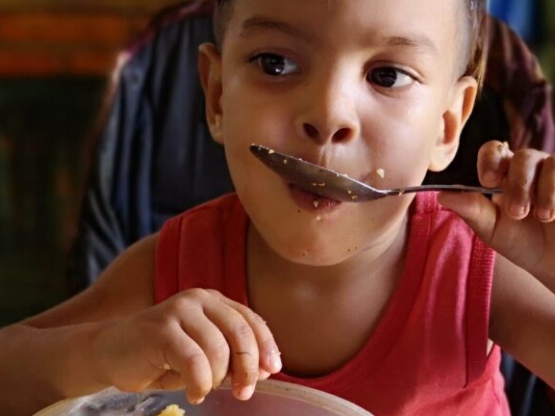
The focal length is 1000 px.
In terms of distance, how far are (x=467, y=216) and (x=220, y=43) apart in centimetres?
35

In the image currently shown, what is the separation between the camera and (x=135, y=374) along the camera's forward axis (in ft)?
2.86

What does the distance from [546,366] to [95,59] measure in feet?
7.03

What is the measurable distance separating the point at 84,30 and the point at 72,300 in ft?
6.12

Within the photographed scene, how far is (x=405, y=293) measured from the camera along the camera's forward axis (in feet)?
3.75

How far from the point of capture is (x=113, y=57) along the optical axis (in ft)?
9.72

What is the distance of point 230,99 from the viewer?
999 mm

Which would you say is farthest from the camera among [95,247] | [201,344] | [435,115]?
[95,247]

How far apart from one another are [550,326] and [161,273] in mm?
466

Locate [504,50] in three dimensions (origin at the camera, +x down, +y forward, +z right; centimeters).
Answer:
(-22, 141, 32)

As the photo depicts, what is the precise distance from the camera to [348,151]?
94 centimetres

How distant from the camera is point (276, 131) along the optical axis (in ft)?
3.11

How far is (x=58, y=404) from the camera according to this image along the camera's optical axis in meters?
0.93

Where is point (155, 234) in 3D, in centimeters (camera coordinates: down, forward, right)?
(3, 129, -16)

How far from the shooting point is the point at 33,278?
2777 millimetres

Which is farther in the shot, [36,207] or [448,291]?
[36,207]

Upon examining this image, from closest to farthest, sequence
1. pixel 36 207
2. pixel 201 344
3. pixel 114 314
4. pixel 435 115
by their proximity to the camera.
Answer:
pixel 201 344 < pixel 435 115 < pixel 114 314 < pixel 36 207

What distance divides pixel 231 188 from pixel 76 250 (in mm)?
253

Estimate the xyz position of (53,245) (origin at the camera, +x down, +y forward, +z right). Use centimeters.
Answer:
(11, 289, -64)

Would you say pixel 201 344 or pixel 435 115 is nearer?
pixel 201 344

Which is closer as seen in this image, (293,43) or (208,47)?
(293,43)

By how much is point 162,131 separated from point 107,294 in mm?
412

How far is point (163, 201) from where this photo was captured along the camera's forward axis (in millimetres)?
1585
